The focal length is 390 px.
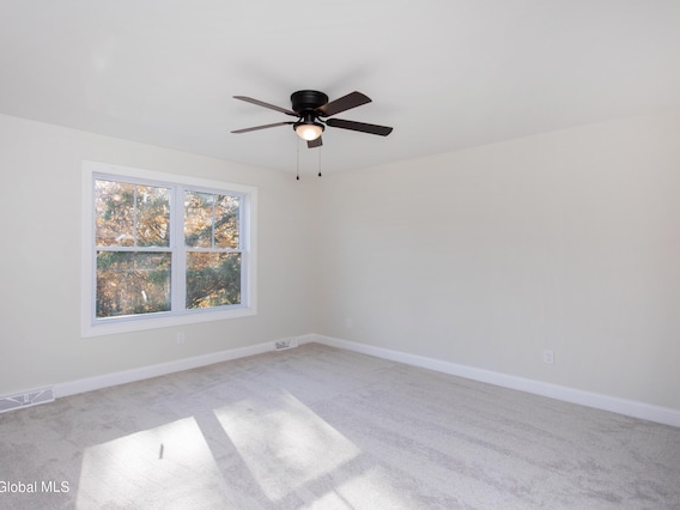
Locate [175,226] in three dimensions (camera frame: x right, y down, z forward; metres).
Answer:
(-1.87, -0.32, 4.34)

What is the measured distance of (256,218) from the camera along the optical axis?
16.6ft

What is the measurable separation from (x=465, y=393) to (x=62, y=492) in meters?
3.13

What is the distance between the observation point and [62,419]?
2951 millimetres

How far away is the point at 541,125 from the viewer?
3.47 m

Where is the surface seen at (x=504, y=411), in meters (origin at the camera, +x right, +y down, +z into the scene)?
(1.37, 1.31, 3.26)

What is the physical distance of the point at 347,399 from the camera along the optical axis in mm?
3479

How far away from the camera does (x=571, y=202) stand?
355 centimetres

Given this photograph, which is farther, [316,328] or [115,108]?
[316,328]

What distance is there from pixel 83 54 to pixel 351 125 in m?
1.70

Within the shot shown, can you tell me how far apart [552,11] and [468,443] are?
2.61m

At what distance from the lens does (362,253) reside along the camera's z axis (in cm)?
522

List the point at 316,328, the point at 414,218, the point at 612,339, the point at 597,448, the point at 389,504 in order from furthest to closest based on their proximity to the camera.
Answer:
the point at 316,328 → the point at 414,218 → the point at 612,339 → the point at 597,448 → the point at 389,504

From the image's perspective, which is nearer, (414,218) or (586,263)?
(586,263)

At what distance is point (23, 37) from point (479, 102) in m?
2.93

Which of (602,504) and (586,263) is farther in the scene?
(586,263)

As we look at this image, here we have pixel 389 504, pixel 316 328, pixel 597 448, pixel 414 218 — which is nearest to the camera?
pixel 389 504

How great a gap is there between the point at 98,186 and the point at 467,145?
377 centimetres

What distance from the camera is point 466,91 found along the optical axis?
2.77 m

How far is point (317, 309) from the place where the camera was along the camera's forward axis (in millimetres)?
5783

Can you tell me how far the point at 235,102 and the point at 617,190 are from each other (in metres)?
3.23

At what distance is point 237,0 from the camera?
181 cm

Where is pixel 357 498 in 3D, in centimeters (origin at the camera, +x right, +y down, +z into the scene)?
(9, 129, 206)
